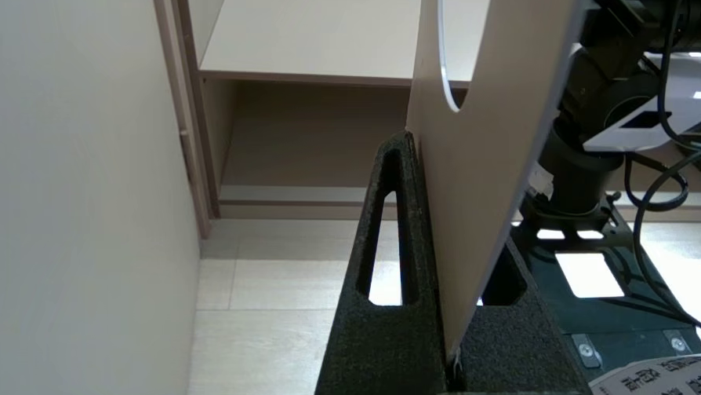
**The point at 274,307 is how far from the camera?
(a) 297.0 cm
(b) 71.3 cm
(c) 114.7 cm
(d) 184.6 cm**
(c)

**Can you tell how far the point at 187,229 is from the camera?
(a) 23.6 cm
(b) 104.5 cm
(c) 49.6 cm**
(b)

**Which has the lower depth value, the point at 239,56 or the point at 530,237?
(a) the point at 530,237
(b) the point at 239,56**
(a)

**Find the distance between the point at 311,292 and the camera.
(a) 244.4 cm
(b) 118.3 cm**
(b)

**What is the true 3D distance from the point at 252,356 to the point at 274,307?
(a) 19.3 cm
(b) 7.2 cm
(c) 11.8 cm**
(c)

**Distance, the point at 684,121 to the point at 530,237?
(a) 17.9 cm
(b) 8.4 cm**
(a)

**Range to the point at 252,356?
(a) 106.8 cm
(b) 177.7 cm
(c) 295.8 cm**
(a)

